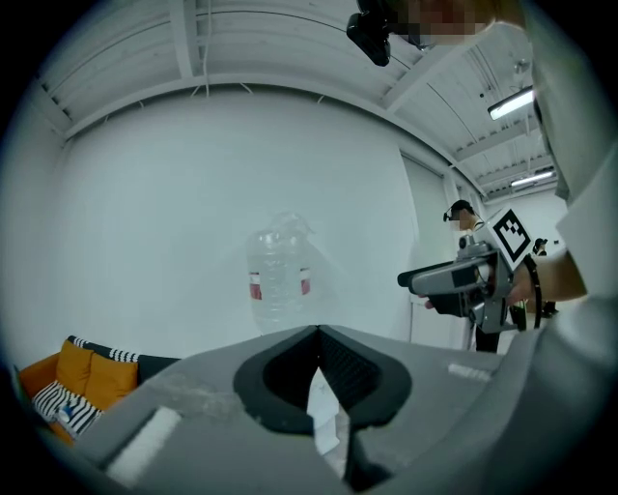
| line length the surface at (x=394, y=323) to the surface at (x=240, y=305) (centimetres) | 121 |
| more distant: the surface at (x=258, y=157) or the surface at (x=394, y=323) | surface at (x=394, y=323) |
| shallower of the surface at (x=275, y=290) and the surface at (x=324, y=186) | surface at (x=275, y=290) |
